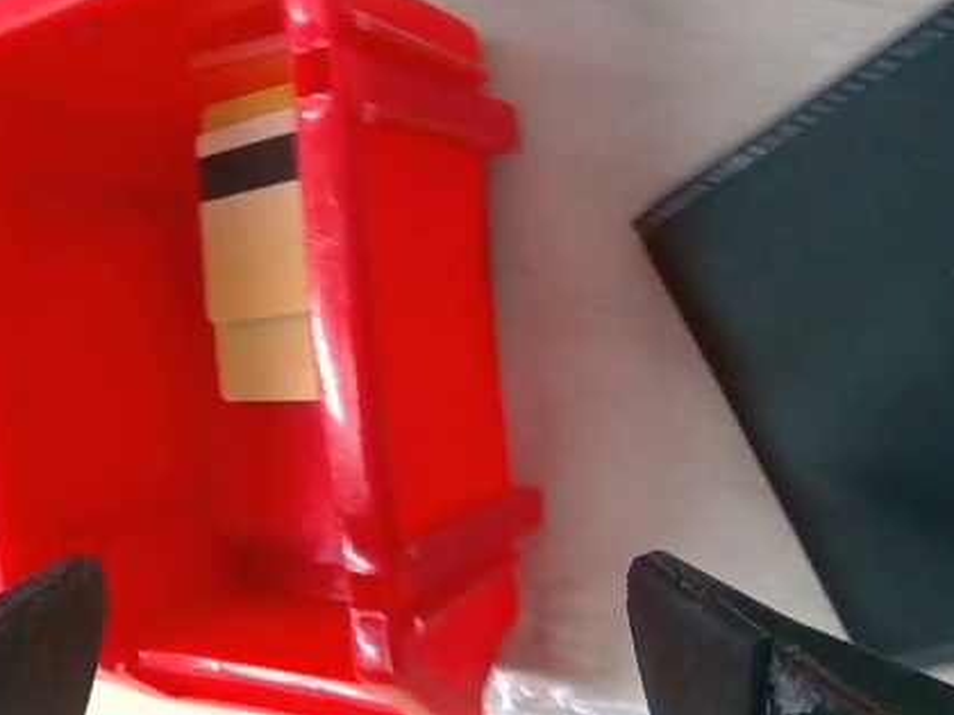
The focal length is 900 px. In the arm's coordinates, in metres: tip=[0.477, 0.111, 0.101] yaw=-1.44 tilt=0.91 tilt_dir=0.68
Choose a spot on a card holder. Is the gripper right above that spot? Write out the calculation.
Card holder: pixel (902, 350)
Where the gripper would land: (407, 553)
Offset right in the picture ≈ 0.071 m
Offset up in the picture ≈ 0.037 m
Picture right, in the arm's axes = (cos(yaw), sin(yaw)) = (cos(-1.44), sin(-1.44)) = (0.130, -0.991)
Picture up, in the arm's axes = (-sin(yaw), cos(yaw)) = (0.991, 0.130)
Move = offset right * picture right + offset up * picture up = 0.071 * (0.130, -0.991) + 0.037 * (0.991, 0.130) = (0.046, -0.066) m
Goal = tip + move = (0.477, 0.111) + (0.046, -0.066) = (0.523, 0.045) m
Distance to move = sqrt(0.046^2 + (-0.066)^2) = 0.080 m
Lined up (within 0.02 m)? 0.080 >= 0.02, so no
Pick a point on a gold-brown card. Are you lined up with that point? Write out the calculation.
Gold-brown card: pixel (250, 237)
Where the gripper would land: (407, 553)
Offset right in the picture ≈ -0.086 m
Offset up in the picture ≈ 0.066 m
Picture right, in the arm's axes = (cos(yaw), sin(yaw)) = (cos(-1.44), sin(-1.44)) = (0.130, -0.991)
Picture up, in the arm's axes = (-sin(yaw), cos(yaw)) = (0.991, 0.130)
Move = offset right * picture right + offset up * picture up = -0.086 * (0.130, -0.991) + 0.066 * (0.991, 0.130) = (0.054, 0.094) m
Goal = tip + move = (0.477, 0.111) + (0.054, 0.094) = (0.531, 0.205) m
Distance to move = sqrt(0.054^2 + 0.094^2) = 0.108 m
Lined up (within 0.02 m)? 0.108 >= 0.02, so no
